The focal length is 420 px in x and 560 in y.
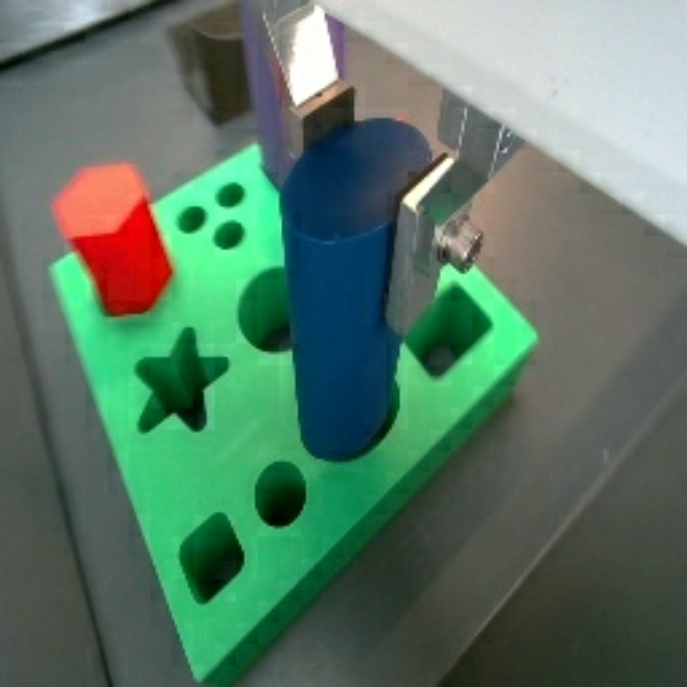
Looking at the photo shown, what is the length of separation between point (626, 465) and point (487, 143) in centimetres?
25.0

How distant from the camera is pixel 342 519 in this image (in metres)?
0.21

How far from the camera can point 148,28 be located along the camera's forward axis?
0.53 meters

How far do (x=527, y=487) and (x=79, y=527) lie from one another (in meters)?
0.28

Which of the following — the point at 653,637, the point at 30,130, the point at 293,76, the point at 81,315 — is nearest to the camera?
the point at 293,76

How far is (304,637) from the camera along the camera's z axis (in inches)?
9.09

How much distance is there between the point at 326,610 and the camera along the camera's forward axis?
0.24 metres

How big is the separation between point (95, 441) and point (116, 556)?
66 mm

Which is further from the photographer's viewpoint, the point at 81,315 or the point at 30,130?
the point at 30,130

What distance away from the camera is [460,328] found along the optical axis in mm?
292

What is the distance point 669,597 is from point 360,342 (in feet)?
0.76

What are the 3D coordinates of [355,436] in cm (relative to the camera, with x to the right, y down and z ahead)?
(0.8, 2.8, 17.3)

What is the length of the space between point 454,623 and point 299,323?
172mm

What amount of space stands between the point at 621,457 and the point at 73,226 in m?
0.35

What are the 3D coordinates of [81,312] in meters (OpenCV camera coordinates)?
(-0.163, -0.016, 0.269)

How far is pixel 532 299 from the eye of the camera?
0.33 metres

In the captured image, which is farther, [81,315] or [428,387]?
[81,315]

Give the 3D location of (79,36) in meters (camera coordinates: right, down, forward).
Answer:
(-0.317, -0.288, 0.514)

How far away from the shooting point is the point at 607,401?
0.954 feet

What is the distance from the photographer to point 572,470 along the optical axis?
0.883 ft

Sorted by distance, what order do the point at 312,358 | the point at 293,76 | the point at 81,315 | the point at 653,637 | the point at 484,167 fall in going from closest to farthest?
the point at 484,167 → the point at 293,76 → the point at 312,358 → the point at 653,637 → the point at 81,315

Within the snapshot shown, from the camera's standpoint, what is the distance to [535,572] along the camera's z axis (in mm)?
242

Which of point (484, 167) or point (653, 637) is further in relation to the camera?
point (653, 637)
